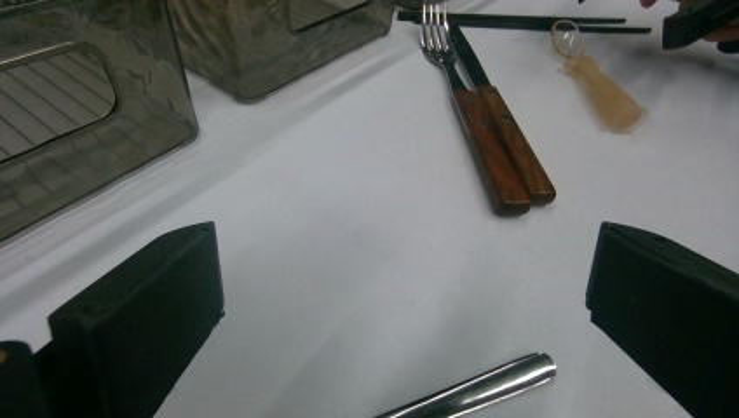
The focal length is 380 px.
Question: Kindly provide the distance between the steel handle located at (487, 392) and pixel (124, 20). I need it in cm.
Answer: 18.5 centimetres

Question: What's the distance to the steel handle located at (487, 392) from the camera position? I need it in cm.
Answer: 12.6 centimetres

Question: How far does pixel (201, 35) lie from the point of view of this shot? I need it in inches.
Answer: 8.0 inches

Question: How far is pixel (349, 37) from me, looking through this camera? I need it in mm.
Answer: 258 millimetres

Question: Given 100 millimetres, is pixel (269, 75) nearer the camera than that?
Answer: no

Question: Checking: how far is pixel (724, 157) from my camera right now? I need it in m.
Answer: 0.238 metres

